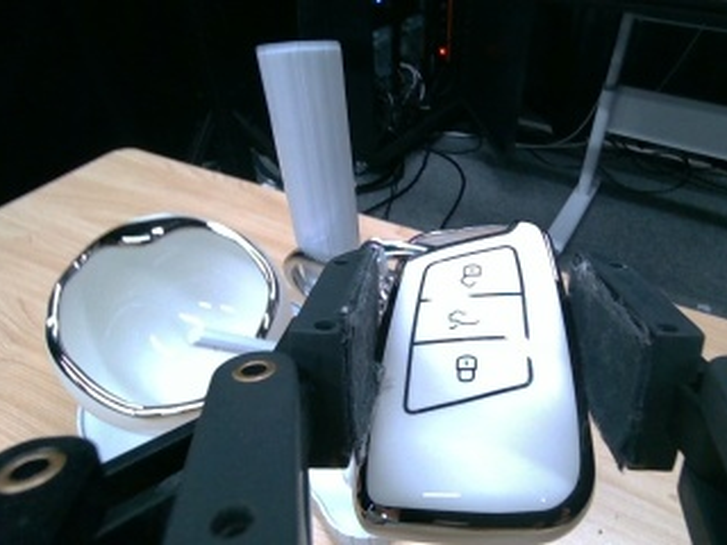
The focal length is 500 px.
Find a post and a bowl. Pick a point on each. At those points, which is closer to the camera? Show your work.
Post: pixel (307, 148), depth ≈ 12.8 cm
Bowl: pixel (157, 312), depth ≈ 33.3 cm
Depths: 12.8 < 33.3
Closer to the camera: post
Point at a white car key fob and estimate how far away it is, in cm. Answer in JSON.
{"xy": [469, 391], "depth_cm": 8.8}
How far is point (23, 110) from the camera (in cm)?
100.6
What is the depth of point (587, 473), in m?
0.079
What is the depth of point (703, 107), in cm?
137.5
